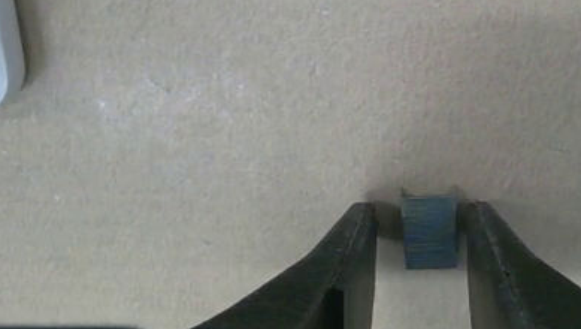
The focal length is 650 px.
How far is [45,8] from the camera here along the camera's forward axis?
0.147 m

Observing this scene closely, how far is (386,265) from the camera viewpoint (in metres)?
0.159

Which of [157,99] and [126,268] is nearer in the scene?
[157,99]

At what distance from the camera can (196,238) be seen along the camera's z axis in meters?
0.166

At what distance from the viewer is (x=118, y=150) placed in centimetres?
15.9

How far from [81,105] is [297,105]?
0.159 feet

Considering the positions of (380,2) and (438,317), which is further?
(438,317)

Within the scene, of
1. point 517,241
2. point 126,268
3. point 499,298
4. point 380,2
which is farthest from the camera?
point 126,268

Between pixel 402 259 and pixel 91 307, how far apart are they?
0.269 ft

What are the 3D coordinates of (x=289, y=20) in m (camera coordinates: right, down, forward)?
(0.000, -0.030, 0.137)

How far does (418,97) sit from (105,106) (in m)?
0.070

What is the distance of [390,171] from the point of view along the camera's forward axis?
0.147 m

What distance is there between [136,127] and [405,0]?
0.067m

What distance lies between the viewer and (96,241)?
0.172 metres

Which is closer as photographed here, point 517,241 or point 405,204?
point 517,241

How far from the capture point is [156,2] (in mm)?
141

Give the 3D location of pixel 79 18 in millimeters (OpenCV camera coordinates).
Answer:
(-43, -31, 146)

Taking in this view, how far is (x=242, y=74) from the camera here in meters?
0.144

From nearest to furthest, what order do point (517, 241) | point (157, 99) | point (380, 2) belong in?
1. point (517, 241)
2. point (380, 2)
3. point (157, 99)

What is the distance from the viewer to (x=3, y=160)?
0.166 metres

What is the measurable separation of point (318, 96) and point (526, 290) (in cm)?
7.0

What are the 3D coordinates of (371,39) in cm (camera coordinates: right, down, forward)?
(1.7, -2.6, 13.4)

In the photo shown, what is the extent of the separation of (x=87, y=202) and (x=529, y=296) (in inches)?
4.51
